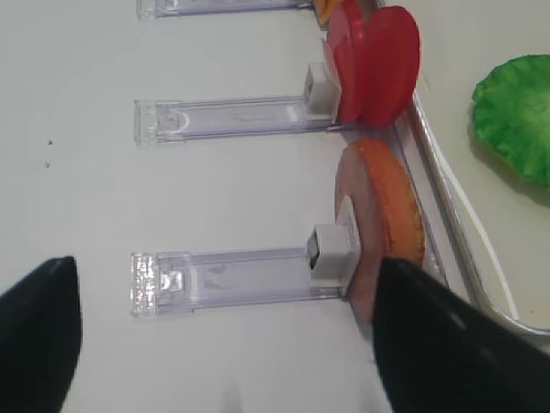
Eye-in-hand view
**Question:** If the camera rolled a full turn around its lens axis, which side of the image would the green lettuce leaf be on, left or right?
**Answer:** Right

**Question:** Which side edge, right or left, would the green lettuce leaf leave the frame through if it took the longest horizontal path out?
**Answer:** Left

